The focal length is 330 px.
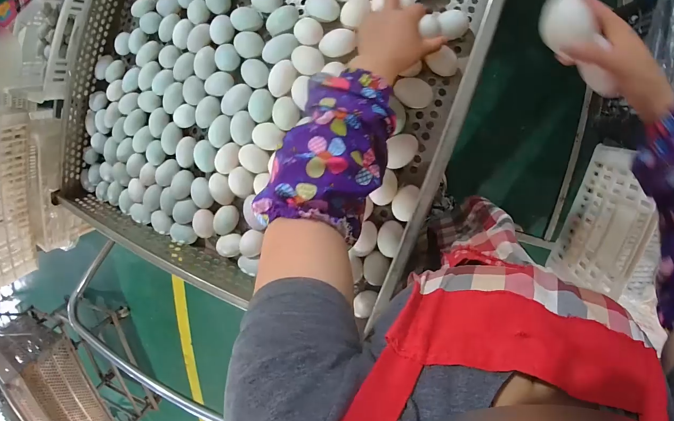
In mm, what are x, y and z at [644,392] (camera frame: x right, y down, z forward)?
(216, 128, 125)

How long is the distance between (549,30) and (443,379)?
290 millimetres

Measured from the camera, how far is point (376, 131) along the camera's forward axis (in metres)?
0.344

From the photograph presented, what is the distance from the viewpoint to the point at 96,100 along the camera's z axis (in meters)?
0.588

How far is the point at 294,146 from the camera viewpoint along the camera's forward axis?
33.0 centimetres

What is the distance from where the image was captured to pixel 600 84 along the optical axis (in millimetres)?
207

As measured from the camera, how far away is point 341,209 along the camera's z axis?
0.328 metres

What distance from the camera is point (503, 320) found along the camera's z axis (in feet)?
0.682

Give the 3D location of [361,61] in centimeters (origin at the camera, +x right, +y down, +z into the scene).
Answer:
(2.6, -17.8, 36.3)

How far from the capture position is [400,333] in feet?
0.673

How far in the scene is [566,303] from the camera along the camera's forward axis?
219mm

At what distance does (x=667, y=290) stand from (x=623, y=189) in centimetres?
27.9

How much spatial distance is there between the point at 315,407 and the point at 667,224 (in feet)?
1.127

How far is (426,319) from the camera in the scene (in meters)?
0.220

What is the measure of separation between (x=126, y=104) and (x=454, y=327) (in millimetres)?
719

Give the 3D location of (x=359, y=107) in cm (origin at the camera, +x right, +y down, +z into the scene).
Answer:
(2.1, -10.6, 32.6)

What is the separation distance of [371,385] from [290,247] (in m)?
0.138
